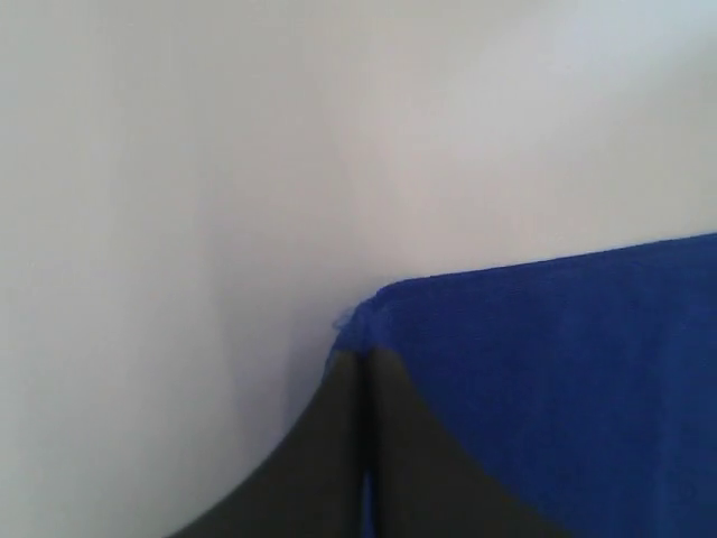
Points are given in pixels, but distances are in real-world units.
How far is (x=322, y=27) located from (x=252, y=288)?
10.9cm

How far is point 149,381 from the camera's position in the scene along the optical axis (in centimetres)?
16.3

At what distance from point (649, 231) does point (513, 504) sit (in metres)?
0.240

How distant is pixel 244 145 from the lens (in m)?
0.193

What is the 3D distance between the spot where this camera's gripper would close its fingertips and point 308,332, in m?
0.069

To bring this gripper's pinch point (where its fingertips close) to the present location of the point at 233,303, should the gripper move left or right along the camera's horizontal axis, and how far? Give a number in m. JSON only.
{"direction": "left", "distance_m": 0.041}

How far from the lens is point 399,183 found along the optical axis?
21.6 centimetres

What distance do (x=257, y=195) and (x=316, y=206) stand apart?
0.072 feet

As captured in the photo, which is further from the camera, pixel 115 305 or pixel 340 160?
pixel 340 160

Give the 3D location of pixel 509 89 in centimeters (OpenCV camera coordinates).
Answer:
(7.0, -7.1, 25.4)

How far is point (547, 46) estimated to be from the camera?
0.272 meters

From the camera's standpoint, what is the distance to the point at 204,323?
17.3cm

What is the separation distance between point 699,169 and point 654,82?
0.173ft

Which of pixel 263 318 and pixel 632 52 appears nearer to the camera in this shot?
pixel 263 318

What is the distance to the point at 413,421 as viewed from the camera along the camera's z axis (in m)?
0.086

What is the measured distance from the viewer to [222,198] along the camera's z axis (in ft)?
0.608

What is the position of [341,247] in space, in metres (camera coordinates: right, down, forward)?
(-0.006, 0.001, 0.199)

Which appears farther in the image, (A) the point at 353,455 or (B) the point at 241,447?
(B) the point at 241,447

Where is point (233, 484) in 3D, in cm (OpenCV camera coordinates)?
(-3.6, 7.1, 16.5)

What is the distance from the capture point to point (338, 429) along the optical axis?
8.4cm

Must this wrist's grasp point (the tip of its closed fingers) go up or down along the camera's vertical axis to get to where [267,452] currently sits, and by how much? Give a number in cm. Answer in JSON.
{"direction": "down", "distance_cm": 3.2}

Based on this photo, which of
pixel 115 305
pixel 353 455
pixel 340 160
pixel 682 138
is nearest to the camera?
pixel 353 455

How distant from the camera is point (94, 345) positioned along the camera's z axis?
160 millimetres

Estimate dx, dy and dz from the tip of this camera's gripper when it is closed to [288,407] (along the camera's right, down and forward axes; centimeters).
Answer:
(-2.3, 2.0, 5.8)

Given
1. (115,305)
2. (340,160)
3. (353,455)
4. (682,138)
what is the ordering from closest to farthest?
(353,455) < (115,305) < (340,160) < (682,138)

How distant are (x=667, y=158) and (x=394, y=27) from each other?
0.529 feet

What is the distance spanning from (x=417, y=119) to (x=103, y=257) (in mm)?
131
